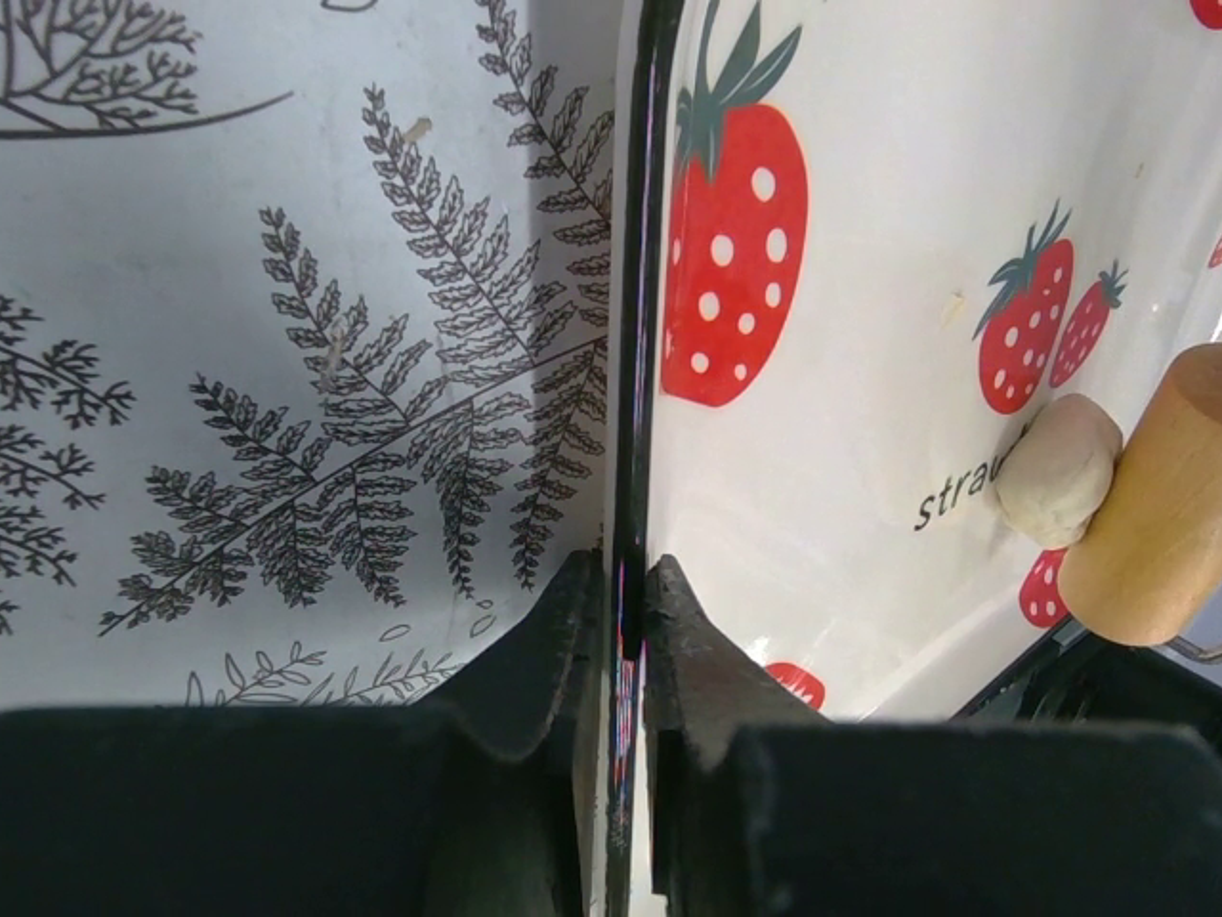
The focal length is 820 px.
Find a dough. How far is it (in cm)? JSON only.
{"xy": [1056, 467], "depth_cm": 24.7}
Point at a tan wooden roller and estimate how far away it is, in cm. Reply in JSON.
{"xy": [1200, 493], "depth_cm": 22.1}
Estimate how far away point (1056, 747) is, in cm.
3.3
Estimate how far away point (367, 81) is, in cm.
9.2
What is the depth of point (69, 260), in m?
0.081
